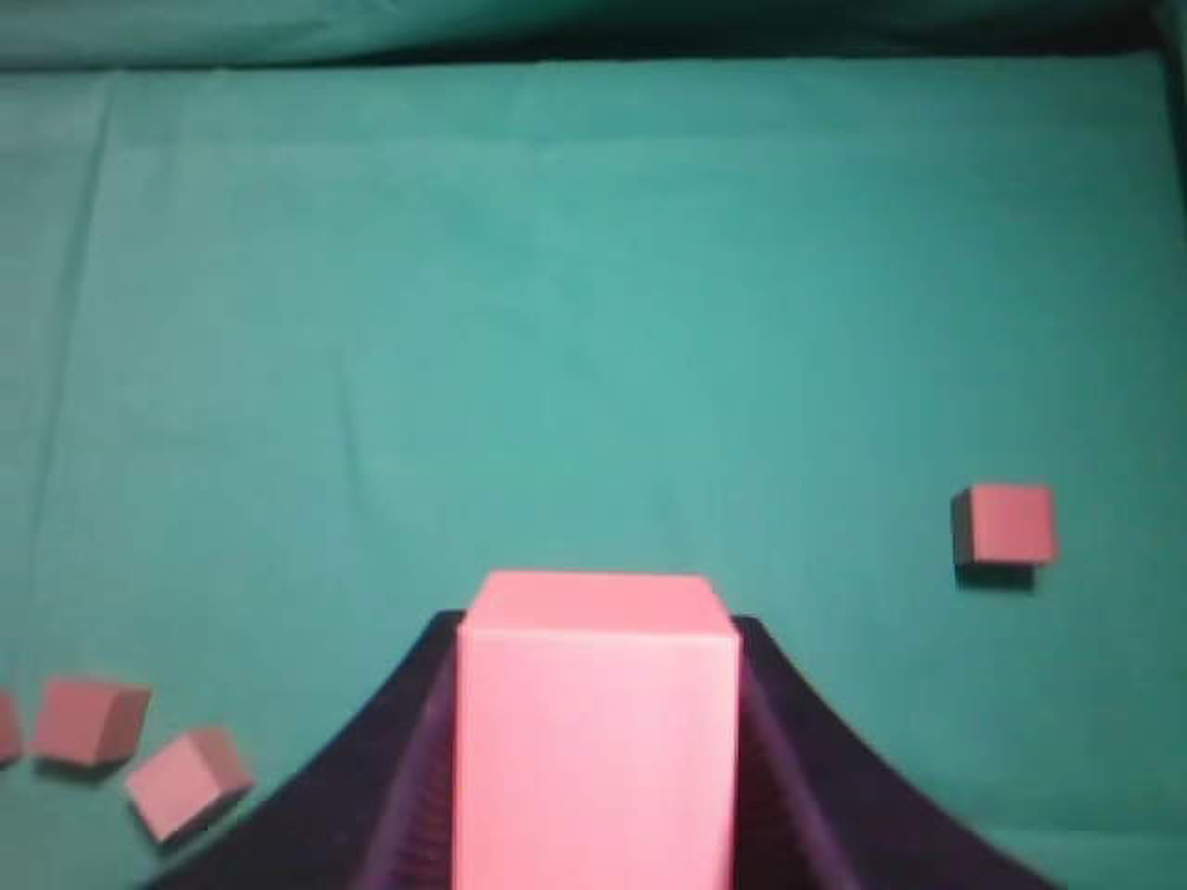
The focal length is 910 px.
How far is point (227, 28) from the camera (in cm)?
47.8
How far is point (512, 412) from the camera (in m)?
0.42
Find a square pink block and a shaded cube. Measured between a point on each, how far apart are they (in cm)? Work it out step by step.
Square pink block: at (596, 677), depth ≈ 10.1 cm
Shaded cube: at (10, 724), depth ≈ 40.1 cm
Offset across the image ≈ 27.8 cm
Depth offset = 40.1 - 10.1 = 30.0 cm
Straight-line distance = √(offset across the image² + depth offset²) = √(27.8² + 30.0²) = 40.9 cm
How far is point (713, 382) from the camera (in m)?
0.41
